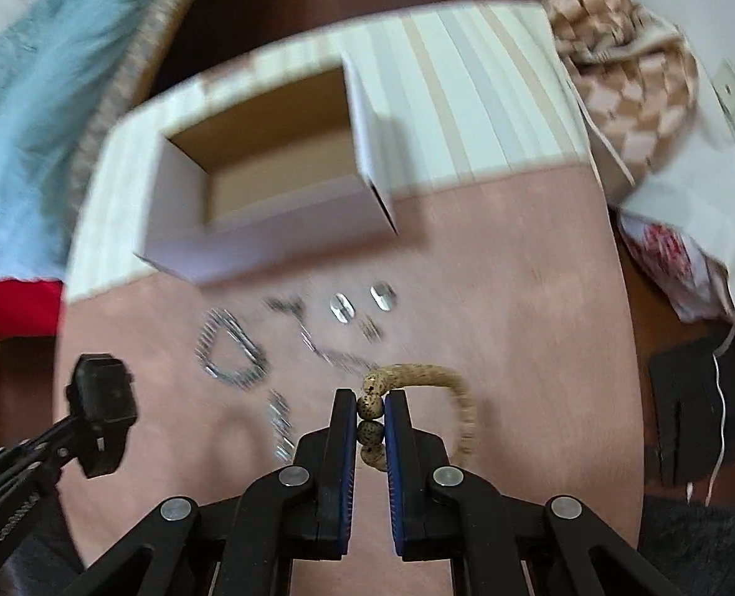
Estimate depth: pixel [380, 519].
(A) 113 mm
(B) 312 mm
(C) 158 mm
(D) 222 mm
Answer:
D
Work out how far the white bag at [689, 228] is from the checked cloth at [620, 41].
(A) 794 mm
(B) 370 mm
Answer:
B
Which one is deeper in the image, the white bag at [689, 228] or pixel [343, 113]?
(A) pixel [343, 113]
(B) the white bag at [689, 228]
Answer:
B
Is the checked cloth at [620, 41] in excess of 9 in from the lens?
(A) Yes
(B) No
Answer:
A
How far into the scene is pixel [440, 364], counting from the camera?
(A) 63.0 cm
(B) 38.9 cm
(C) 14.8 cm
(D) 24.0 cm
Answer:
D
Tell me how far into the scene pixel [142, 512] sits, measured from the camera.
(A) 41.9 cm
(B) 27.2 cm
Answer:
B
